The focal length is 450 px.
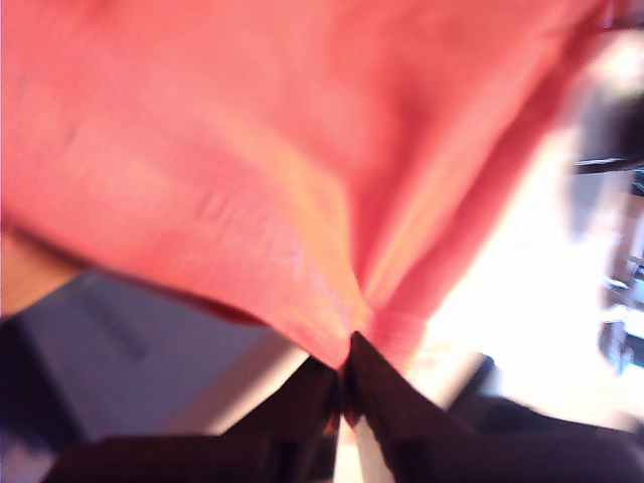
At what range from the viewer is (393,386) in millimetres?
96

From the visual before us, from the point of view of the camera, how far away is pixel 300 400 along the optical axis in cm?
9.1

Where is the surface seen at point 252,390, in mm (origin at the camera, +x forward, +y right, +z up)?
(179, -32, -55)

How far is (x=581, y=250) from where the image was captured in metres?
0.46

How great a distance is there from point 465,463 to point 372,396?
0.04 m

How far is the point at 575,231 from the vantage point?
43.1cm

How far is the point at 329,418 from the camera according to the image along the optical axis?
0.10 metres

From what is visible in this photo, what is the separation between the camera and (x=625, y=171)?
49.0cm

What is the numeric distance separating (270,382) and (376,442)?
0.10 metres

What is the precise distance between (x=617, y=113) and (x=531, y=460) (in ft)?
1.43

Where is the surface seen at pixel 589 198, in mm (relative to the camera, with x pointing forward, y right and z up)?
(436, 243, 49)

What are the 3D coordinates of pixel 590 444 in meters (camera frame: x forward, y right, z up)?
(0.055, 0.031, -0.024)

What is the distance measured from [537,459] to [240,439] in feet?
0.12

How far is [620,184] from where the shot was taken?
495 mm

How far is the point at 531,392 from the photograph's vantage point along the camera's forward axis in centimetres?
47.6

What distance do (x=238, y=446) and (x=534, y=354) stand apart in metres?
0.45

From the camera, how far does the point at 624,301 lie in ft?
7.58
